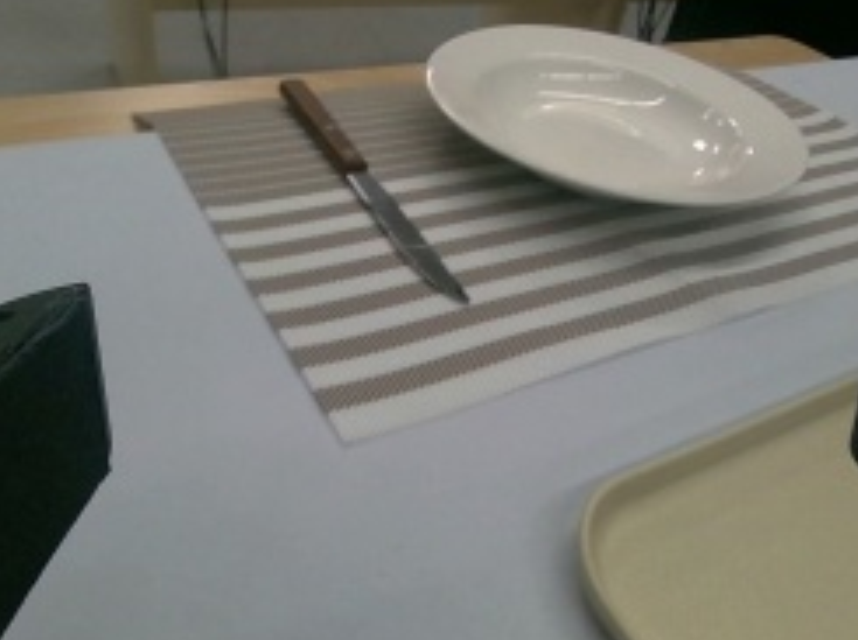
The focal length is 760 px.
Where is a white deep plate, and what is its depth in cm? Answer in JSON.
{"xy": [611, 106], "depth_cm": 48.2}
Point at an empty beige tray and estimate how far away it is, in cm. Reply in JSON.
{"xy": [793, 575], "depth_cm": 23.5}
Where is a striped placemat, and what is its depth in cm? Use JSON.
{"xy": [635, 274], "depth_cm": 35.6}
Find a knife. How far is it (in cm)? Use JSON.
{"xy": [376, 208], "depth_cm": 36.6}
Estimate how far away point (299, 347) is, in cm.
28.8
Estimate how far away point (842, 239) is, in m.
0.412
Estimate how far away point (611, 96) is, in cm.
48.5
